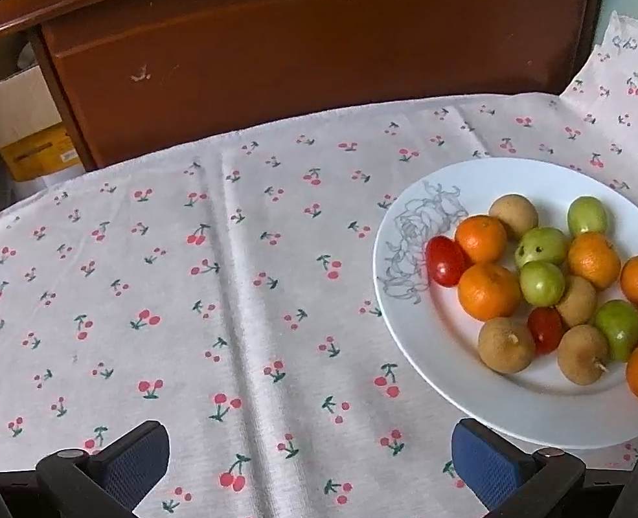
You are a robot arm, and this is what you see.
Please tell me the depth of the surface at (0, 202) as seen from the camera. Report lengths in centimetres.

approximately 49.3 centimetres

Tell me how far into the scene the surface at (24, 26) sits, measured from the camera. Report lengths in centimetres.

approximately 25.6 centimetres

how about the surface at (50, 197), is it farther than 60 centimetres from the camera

no

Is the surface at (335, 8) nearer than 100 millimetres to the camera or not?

no

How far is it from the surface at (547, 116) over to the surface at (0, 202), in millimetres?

approximately 593 millimetres

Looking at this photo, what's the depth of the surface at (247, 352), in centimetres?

approximately 24.8 centimetres

